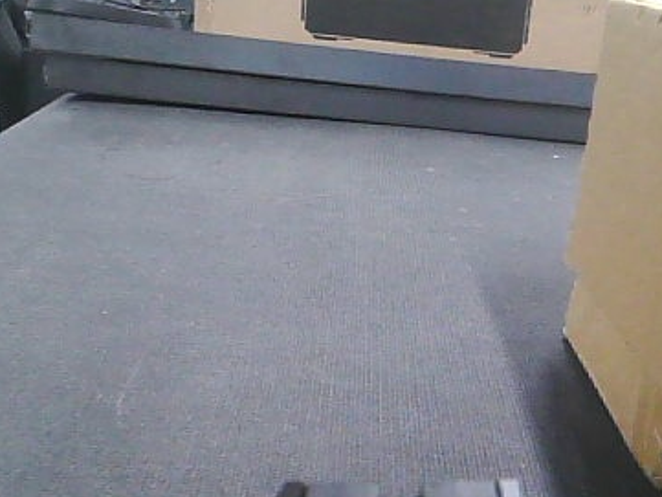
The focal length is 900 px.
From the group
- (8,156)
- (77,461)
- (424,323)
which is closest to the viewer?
(77,461)

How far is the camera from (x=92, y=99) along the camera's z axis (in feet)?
3.327

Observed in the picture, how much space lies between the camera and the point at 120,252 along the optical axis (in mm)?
605

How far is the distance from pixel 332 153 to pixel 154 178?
0.620 ft

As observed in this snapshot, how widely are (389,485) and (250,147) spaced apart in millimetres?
548

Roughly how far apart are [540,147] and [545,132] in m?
0.043

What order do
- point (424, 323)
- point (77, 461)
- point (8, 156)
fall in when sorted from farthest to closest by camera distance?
point (8, 156)
point (424, 323)
point (77, 461)

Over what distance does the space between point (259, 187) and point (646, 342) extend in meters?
0.428

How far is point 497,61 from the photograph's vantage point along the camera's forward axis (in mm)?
985

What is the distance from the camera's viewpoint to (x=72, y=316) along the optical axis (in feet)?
1.668

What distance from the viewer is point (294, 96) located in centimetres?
99.0

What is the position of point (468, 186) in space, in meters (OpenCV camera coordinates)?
(0.123, -0.056, 0.810)

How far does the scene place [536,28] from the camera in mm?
978

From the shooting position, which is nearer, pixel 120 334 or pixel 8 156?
pixel 120 334

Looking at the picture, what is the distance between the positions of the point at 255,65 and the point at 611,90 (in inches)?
22.51

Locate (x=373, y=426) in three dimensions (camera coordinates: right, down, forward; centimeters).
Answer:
(1.9, 8.3, 42.0)

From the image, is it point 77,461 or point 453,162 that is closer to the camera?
point 77,461

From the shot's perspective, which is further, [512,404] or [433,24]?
[433,24]

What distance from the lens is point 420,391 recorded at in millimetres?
454

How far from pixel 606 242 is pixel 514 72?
55.5cm

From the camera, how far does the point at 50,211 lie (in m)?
0.674

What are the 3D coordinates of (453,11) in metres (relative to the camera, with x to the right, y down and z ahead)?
(0.131, -0.251, 0.971)

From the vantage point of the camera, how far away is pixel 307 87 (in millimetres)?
985
